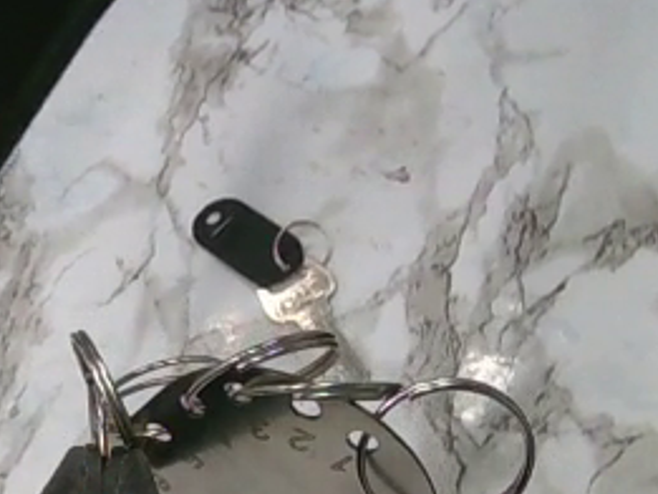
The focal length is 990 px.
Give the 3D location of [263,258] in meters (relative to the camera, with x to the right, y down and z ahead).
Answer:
(-0.023, 0.004, 0.338)

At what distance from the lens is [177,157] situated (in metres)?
0.380

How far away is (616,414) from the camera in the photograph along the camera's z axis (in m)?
0.283

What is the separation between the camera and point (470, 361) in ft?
0.993

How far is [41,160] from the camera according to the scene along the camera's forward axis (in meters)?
0.398

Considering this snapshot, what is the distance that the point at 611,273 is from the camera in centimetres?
31.1

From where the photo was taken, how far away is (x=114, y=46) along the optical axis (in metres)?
0.430

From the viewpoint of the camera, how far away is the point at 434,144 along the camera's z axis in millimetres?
355

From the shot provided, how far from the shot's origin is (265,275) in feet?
1.095

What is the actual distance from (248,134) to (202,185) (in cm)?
2.7

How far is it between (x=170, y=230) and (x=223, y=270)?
1.20 inches

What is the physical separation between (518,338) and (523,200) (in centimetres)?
5.2

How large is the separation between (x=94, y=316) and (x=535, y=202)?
152 mm

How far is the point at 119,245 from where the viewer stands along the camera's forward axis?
360mm

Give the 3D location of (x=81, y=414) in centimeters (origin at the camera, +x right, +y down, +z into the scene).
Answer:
(-8.2, 5.6, 31.9)

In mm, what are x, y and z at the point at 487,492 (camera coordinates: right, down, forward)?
(43, 68, 277)
